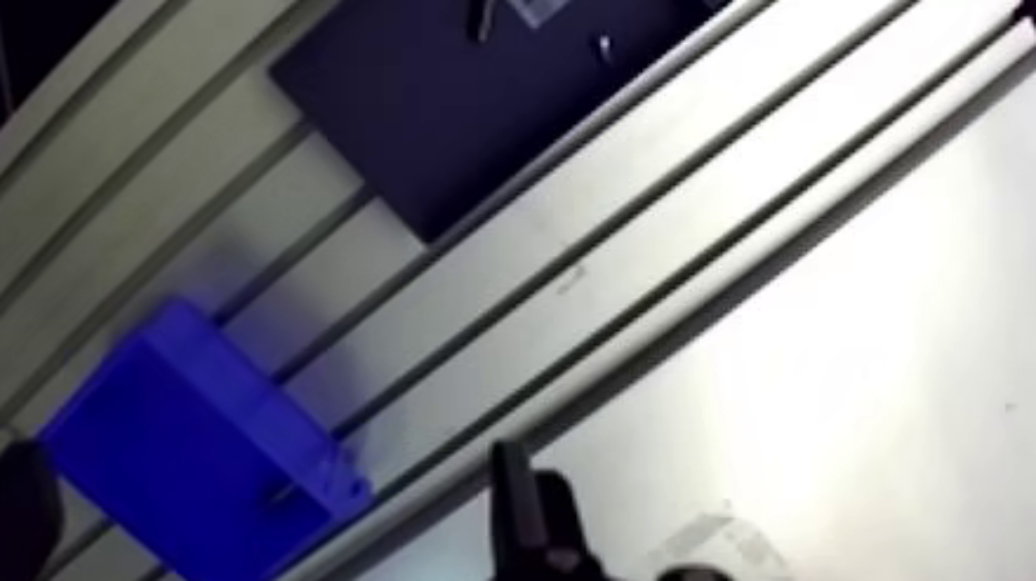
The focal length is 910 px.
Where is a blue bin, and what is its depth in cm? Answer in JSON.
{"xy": [184, 441], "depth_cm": 54.6}
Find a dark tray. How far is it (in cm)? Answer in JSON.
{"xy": [436, 107], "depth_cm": 46.2}
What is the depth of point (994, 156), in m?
0.46
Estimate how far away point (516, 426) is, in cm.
54.5
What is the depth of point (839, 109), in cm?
46.2
